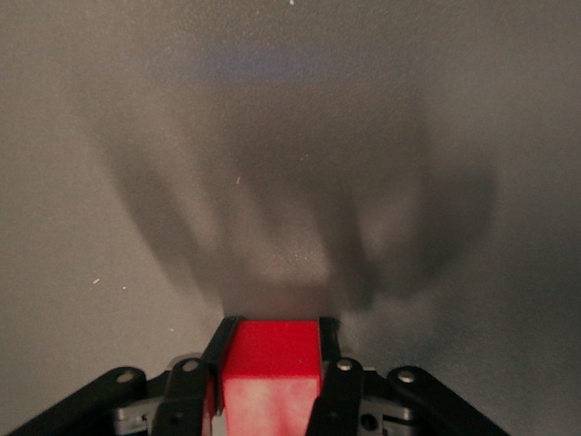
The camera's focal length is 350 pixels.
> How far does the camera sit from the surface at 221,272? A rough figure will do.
Looks like 15 cm.
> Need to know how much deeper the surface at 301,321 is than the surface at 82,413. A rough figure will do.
Roughly 6 cm farther from the camera.
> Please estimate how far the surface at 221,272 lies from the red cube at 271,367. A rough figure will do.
It's about 4 cm.
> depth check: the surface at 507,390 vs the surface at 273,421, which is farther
The surface at 507,390 is the farther one.
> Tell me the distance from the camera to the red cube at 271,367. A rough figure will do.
Looks like 13 cm.
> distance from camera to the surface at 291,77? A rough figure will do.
Maybe 12 cm.
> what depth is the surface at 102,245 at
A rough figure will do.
Close to 15 cm.
